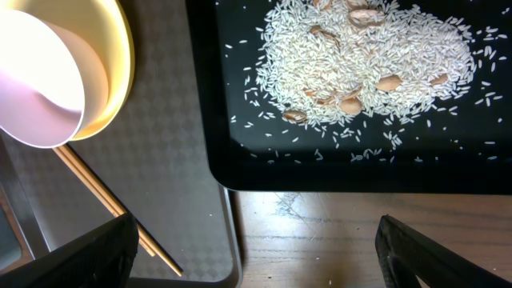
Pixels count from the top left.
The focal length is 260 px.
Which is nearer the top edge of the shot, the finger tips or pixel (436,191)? Pixel (436,191) is closer to the top edge than the finger tips.
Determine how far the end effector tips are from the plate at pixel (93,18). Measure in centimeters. Estimated at 26.1 cm.
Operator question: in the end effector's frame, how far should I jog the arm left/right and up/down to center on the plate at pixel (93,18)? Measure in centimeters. Shift 15.3 cm left and 7.7 cm up.
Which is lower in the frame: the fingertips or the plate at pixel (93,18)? In the frame, the fingertips appear lower than the plate at pixel (93,18).
